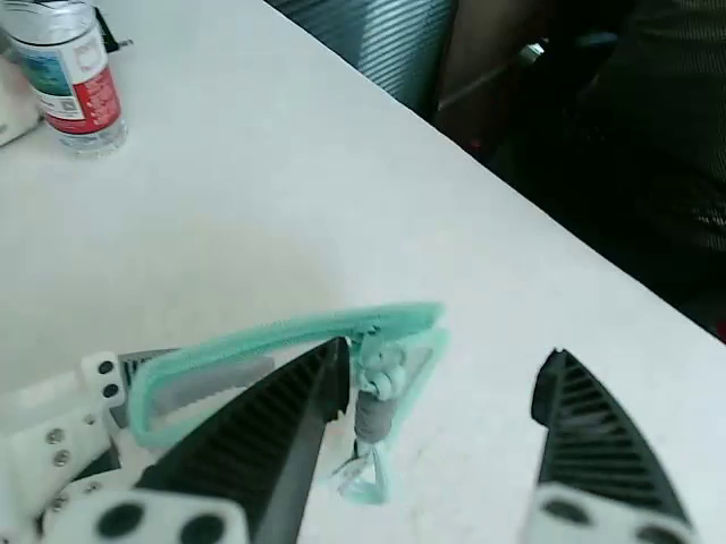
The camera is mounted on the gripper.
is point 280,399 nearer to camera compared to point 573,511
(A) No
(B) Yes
(A)
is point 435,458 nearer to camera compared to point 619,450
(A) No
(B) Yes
(A)
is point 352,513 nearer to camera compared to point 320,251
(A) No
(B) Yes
(B)
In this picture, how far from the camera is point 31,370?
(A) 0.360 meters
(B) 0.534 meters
(A)
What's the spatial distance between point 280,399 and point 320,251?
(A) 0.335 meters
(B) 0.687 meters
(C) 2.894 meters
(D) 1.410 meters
(A)
